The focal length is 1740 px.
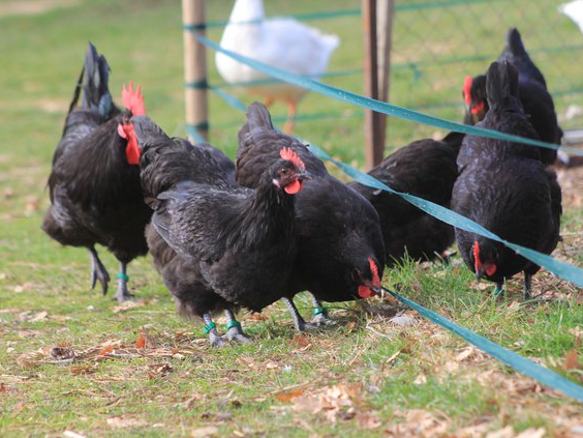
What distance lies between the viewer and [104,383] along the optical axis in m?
8.43

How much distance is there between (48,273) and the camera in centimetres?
1352

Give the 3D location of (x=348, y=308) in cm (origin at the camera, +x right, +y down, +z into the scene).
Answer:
(33, 51, 1003)

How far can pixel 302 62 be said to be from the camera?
19328 mm

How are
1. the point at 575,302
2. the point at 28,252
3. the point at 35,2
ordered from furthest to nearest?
the point at 35,2 → the point at 28,252 → the point at 575,302

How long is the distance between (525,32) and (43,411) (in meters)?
18.7

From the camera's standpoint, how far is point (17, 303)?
12.0 metres

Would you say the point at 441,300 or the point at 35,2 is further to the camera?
the point at 35,2

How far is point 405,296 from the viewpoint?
9797 millimetres

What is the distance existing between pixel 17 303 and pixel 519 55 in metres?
4.34

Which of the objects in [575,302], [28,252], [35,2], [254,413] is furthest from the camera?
[35,2]

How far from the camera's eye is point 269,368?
843cm

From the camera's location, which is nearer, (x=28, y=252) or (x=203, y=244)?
(x=203, y=244)

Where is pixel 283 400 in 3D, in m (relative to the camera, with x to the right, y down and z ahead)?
(-0.03, 0.77, 7.45)

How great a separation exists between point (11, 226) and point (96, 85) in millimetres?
3660

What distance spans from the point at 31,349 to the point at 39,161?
39.2 ft

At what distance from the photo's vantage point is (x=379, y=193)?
35.4 feet

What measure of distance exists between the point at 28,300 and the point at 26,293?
0.41 m

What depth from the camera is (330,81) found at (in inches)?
1056

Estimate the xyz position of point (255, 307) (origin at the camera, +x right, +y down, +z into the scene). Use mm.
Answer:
(-182, 450, 8922)

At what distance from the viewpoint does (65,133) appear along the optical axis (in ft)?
43.4

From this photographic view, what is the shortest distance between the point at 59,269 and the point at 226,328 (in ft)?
13.4

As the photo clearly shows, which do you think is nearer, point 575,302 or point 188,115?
point 575,302
